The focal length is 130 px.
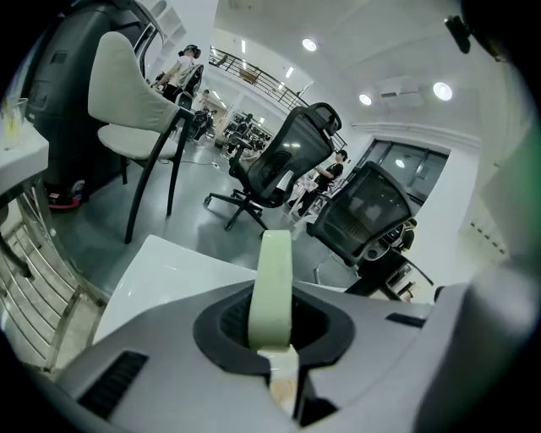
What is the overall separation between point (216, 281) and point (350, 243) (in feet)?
3.077

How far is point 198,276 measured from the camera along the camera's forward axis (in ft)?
0.448

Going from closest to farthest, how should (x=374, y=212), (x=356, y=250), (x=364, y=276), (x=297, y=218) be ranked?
(x=364, y=276), (x=374, y=212), (x=356, y=250), (x=297, y=218)

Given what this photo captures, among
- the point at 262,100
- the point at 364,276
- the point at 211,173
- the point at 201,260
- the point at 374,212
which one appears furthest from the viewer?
the point at 262,100

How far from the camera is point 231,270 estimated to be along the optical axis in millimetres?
171

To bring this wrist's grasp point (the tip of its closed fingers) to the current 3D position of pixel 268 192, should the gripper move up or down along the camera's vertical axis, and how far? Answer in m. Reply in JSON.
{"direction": "up", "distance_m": 0.223}

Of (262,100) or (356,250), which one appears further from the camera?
(262,100)

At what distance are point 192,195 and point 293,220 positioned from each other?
164.7 centimetres

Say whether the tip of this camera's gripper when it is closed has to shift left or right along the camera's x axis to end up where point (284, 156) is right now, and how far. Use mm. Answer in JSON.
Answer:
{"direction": "right", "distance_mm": 98}

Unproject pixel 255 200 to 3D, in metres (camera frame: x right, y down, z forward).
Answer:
(-0.105, -0.128, 0.975)

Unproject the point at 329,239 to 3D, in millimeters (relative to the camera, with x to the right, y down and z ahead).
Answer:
(402, 157, 803)

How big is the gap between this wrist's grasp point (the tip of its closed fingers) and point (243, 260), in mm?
786

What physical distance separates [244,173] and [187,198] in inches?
22.48

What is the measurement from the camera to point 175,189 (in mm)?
969

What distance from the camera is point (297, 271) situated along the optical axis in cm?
108.8

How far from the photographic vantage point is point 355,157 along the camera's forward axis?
184.58 inches

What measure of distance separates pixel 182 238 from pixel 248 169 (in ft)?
1.980

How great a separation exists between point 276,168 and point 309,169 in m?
0.298

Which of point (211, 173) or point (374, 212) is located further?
point (211, 173)

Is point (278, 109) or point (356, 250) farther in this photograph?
point (278, 109)

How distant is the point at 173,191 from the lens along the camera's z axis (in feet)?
2.068

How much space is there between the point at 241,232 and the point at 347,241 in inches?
32.66

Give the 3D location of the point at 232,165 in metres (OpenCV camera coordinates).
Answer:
(-0.282, -0.397, 0.929)

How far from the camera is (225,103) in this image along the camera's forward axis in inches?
149.91

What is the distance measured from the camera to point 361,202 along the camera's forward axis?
2.266 feet

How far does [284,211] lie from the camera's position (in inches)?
91.25

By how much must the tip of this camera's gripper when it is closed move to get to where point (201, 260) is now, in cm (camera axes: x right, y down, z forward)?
(-9.9, 0.6, 4.4)
